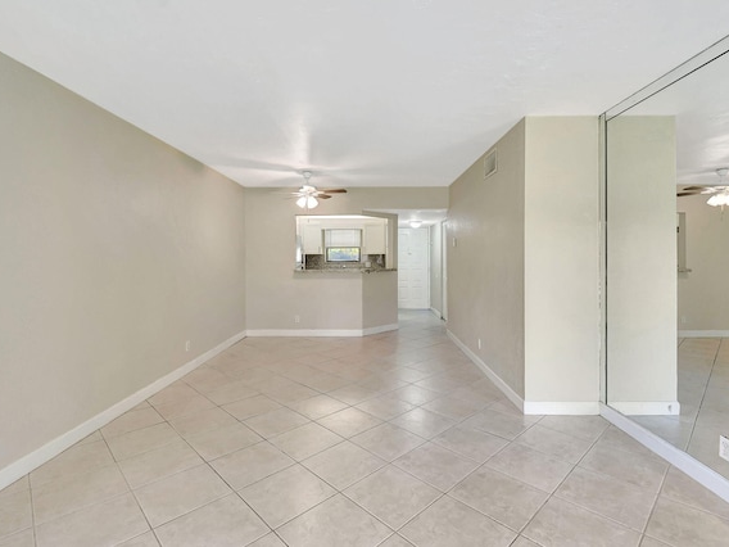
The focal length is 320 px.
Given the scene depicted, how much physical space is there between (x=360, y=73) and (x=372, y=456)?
258 cm

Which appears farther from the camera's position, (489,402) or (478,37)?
(489,402)

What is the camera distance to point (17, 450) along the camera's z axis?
2.02 m

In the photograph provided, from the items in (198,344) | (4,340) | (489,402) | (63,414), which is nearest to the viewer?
(4,340)

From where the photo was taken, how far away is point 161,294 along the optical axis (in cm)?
344

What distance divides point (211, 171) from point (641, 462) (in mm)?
5274

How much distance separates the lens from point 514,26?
5.42ft

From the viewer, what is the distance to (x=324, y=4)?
1550 millimetres

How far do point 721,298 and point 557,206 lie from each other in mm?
1424

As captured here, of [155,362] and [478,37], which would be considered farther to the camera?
[155,362]

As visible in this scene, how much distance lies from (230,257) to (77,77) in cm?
306

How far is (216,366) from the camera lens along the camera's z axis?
13.5 ft

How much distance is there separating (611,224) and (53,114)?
14.3 feet

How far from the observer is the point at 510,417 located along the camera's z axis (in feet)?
8.93

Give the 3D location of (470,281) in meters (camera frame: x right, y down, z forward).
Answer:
(1.43, 0.12, 4.27)

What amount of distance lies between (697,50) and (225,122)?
338 centimetres

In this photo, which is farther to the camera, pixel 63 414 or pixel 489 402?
pixel 489 402

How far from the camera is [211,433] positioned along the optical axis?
2.53 meters

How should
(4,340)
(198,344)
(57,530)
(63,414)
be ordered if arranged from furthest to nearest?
1. (198,344)
2. (63,414)
3. (4,340)
4. (57,530)

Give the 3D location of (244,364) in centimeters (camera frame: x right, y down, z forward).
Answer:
(-157, 119, 422)

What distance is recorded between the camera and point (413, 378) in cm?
372

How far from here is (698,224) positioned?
2391 mm

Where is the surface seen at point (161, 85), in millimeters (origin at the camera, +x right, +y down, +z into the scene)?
(-1430, -1322, 2284)
